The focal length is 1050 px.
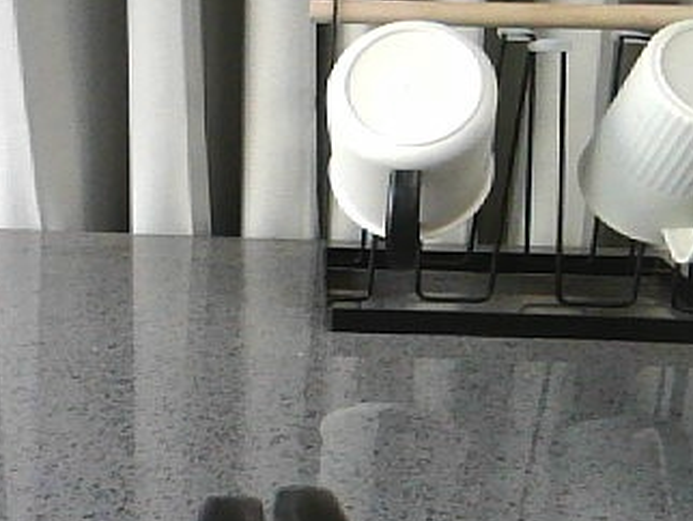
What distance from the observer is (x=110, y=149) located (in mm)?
793

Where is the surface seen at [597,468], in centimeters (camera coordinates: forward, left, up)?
(44.3, -10.4, -8.6)

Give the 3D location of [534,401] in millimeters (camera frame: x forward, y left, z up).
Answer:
(507, -90, -67)

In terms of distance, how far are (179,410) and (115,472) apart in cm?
6.4

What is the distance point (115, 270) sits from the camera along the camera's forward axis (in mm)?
691

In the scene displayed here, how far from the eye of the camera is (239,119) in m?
0.79

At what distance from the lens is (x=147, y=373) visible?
521mm

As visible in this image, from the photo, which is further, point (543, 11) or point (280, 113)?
point (280, 113)

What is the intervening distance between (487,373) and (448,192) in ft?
0.32

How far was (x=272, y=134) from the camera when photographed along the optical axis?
0.76 metres

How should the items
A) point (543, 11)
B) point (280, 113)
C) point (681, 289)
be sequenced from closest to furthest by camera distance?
point (543, 11) < point (681, 289) < point (280, 113)

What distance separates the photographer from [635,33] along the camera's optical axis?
2.134ft

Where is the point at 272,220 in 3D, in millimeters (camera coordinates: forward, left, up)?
(786, 56, 30)

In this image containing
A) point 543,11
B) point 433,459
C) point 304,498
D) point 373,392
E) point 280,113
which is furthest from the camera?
point 280,113

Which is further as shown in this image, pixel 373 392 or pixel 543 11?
pixel 543 11

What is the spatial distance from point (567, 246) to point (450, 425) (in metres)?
0.33

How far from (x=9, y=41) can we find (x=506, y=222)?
37.8 cm

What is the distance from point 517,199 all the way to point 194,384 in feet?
1.13

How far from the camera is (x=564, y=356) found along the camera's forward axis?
1.851 feet

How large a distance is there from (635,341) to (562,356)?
56 millimetres

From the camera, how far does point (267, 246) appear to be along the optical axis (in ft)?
2.47

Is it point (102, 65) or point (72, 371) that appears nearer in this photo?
point (72, 371)

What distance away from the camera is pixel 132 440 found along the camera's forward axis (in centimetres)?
45.0
